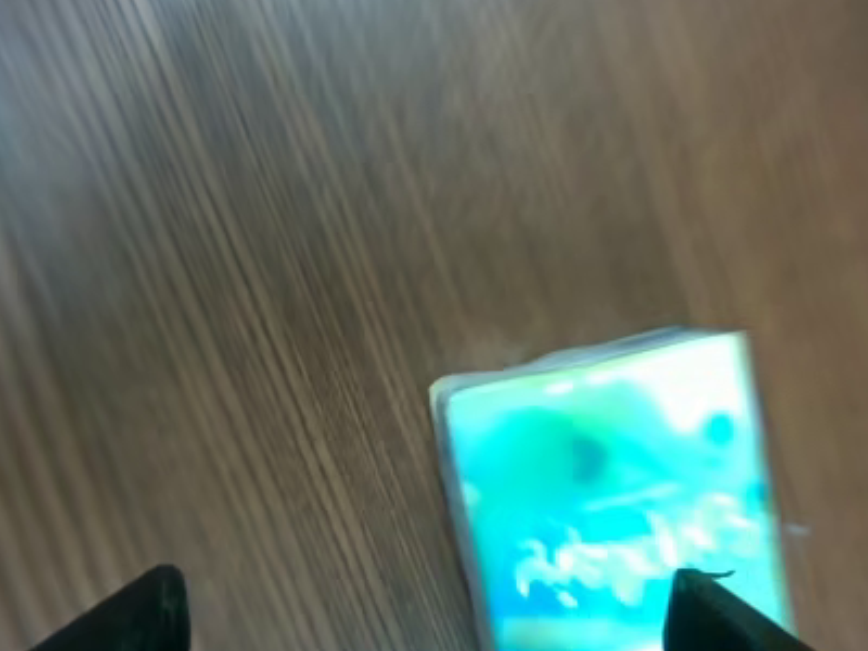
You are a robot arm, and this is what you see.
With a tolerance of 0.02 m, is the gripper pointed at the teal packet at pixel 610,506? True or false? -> false
